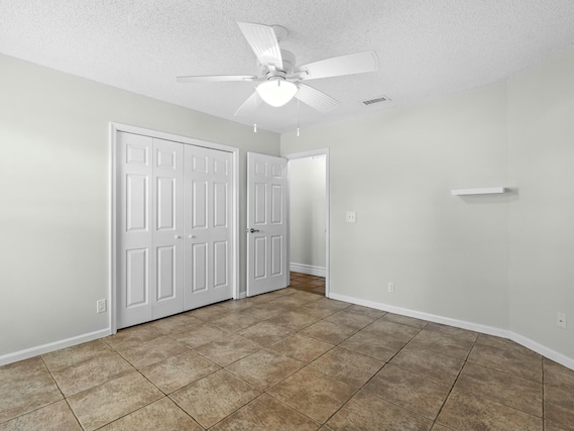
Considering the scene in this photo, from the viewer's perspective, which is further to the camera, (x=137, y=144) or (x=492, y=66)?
(x=137, y=144)

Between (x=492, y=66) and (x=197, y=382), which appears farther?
(x=492, y=66)

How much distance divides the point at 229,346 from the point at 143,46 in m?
2.61

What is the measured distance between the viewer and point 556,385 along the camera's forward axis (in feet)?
7.09

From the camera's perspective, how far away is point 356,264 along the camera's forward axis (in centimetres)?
404

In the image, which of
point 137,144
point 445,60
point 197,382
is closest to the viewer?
point 197,382

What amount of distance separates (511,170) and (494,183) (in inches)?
7.0

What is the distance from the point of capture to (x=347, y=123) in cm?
408

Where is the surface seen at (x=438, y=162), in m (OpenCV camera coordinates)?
(1.68, -0.59, 3.35)

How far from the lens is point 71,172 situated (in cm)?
264

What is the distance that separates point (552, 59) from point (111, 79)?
3.86 m

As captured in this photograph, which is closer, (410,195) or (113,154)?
(113,154)

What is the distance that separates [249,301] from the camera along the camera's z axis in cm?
407

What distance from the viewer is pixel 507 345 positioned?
9.12 feet

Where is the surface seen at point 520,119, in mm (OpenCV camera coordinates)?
(2142, -883, 2803)

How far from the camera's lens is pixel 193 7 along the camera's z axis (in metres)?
1.82

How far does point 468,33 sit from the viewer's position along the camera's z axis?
215 centimetres

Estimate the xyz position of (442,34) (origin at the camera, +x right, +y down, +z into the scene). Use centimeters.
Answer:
(111, -129, 215)

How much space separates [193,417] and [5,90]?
9.39 feet

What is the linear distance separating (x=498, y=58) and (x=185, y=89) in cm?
285

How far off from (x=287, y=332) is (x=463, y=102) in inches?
119

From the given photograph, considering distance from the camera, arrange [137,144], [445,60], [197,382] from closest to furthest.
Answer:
[197,382]
[445,60]
[137,144]

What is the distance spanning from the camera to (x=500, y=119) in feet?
9.67
